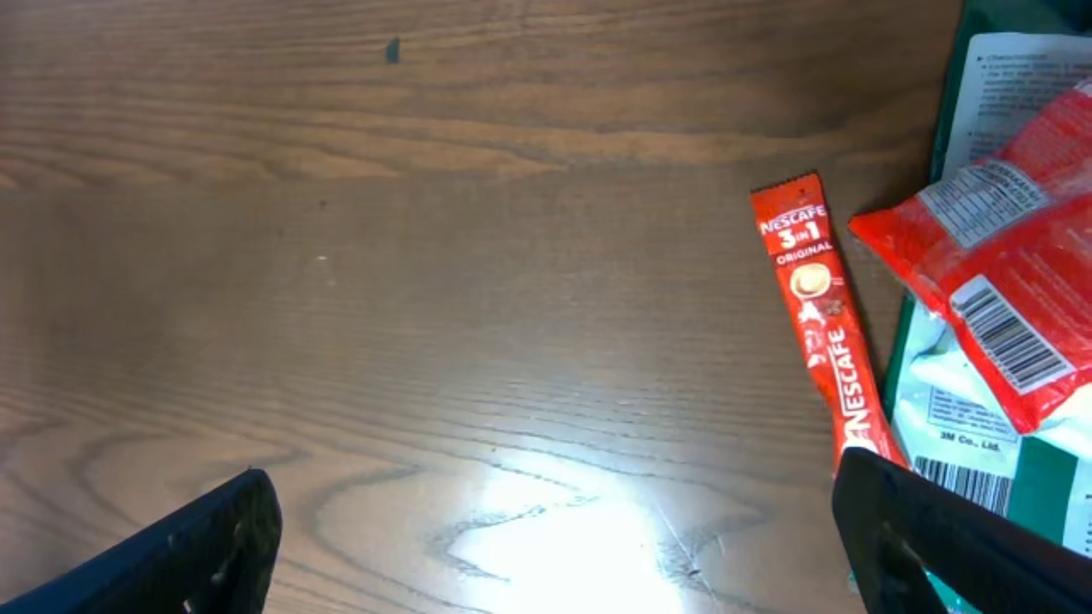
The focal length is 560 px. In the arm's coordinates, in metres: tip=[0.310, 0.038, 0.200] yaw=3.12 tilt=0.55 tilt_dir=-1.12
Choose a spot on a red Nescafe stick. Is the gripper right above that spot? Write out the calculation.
Red Nescafe stick: pixel (819, 316)
Going straight down, the gripper lands at: (649, 390)
Offset right in the picture ≈ 0.082 m
Offset up in the picture ≈ 0.039 m
Picture right, in the arm's axes = (cos(yaw), sin(yaw)) = (cos(3.12), sin(3.12)) = (-1.000, 0.022)
Picture up, in the arm's axes = (-sin(yaw), cos(yaw)) = (-0.022, -1.000)
Move = offset right × picture right + offset up × picture up = 0.082 × (-1.000, 0.022) + 0.039 × (-0.022, -1.000) = (-0.083, -0.037) m
New position = tip + move = (0.310, 0.038) + (-0.083, -0.037) = (0.227, 0.001) m
Length of the move = √((-0.083)² + (-0.037)²) = 0.091 m
Lined up (within 0.02 m)? 0.091 ≥ 0.02, so no
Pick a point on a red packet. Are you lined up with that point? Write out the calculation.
Red packet: pixel (1000, 280)
Going straight down, the gripper lands at: (649, 390)
Offset right in the picture ≈ 0.137 m
Offset up in the picture ≈ 0.050 m
Picture right, in the arm's axes = (cos(yaw), sin(yaw)) = (cos(3.12), sin(3.12)) = (-1.000, 0.022)
Picture up, in the arm's axes = (-sin(yaw), cos(yaw)) = (-0.022, -1.000)
Move = offset right × picture right + offset up × picture up = 0.137 × (-1.000, 0.022) + 0.050 × (-0.022, -1.000) = (-0.138, -0.047) m
New position = tip + move = (0.310, 0.038) + (-0.138, -0.047) = (0.172, -0.009) m
Length of the move = √((-0.138)² + (-0.047)²) = 0.146 m
Lined up (within 0.02 m)? 0.146 ≥ 0.02, so no
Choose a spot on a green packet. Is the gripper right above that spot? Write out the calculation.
Green packet: pixel (988, 86)
Going straight down, the gripper lands at: (649, 390)
Offset right in the picture ≈ 0.155 m
Offset up in the picture ≈ 0.143 m
Picture right, in the arm's axes = (cos(yaw), sin(yaw)) = (cos(3.12), sin(3.12)) = (-1.000, 0.022)
Picture up, in the arm's axes = (-sin(yaw), cos(yaw)) = (-0.022, -1.000)
Move = offset right × picture right + offset up × picture up = 0.155 × (-1.000, 0.022) + 0.143 × (-0.022, -1.000) = (-0.158, -0.140) m
New position = tip + move = (0.310, 0.038) + (-0.158, -0.140) = (0.152, -0.102) m
Length of the move = √((-0.158)² + (-0.140)²) = 0.211 m
Lined up (within 0.02 m)? 0.211 ≥ 0.02, so no
